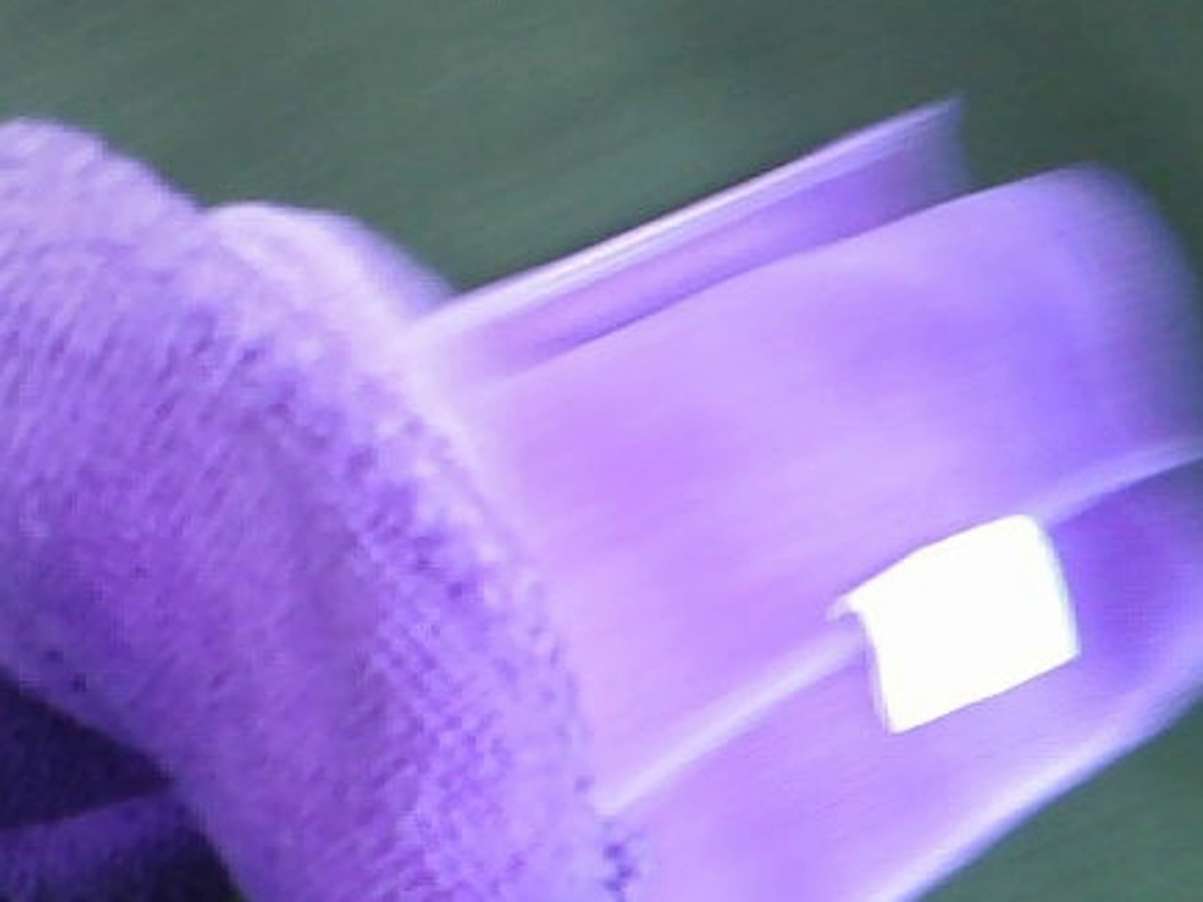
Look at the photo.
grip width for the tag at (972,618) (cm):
3.1
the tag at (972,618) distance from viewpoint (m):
0.263
